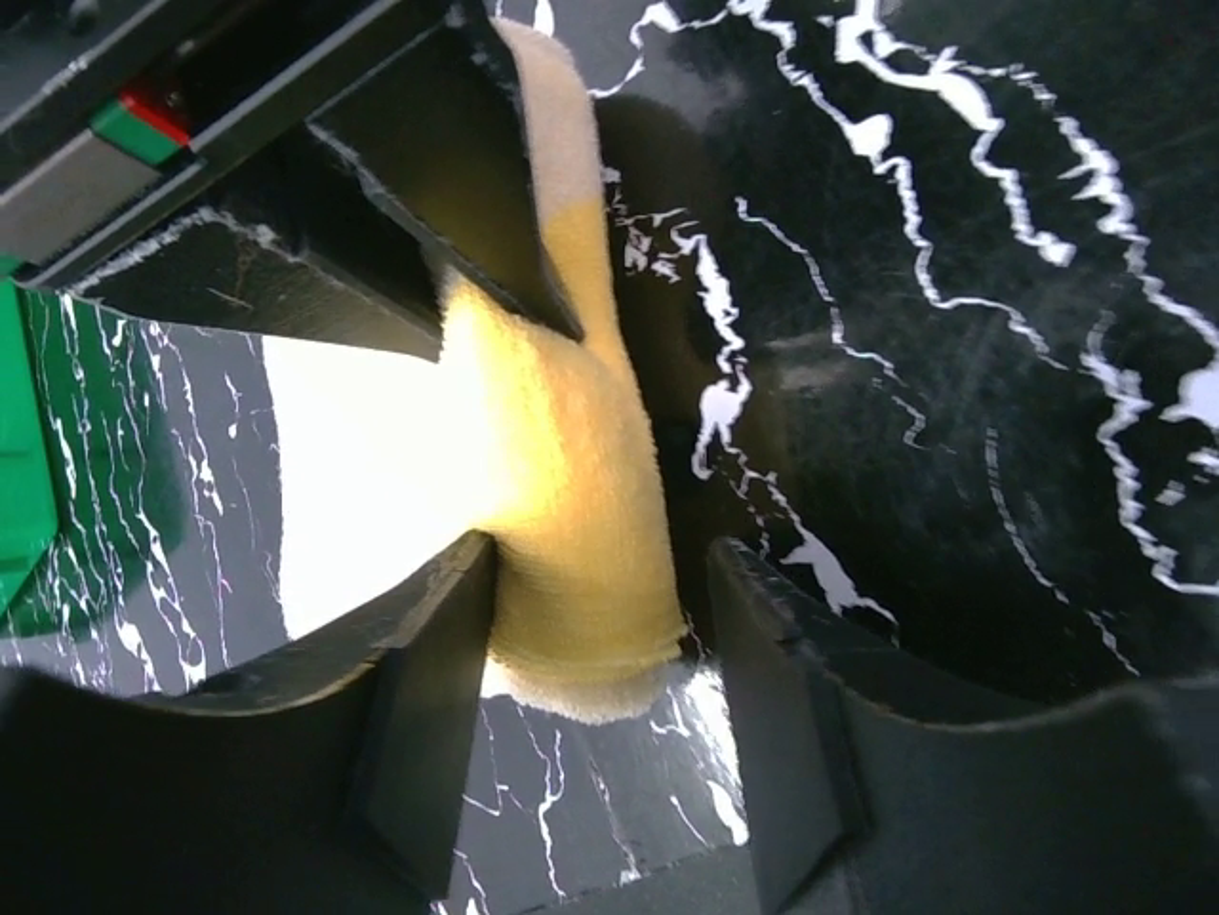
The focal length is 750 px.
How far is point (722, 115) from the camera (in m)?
0.151
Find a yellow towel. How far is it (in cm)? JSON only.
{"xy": [553, 452], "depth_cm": 12.9}
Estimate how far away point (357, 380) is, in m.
0.184
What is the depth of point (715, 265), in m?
0.153
